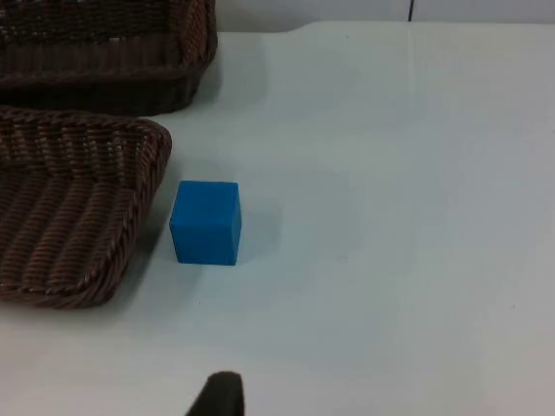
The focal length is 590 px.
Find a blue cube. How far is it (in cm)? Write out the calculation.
Pixel: (206, 224)
Opposite edges: (204, 263), (207, 181)
Span in the image = √((207 - 204)² + (263 - 181)²) = 82 px
Real span ≈ 6.8 cm
Depth = focal length · real span / span in the image = 590 · 6.8 / 82 = 48.9 cm
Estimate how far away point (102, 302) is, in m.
0.446
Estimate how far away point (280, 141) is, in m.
0.593
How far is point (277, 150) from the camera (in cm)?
58.4
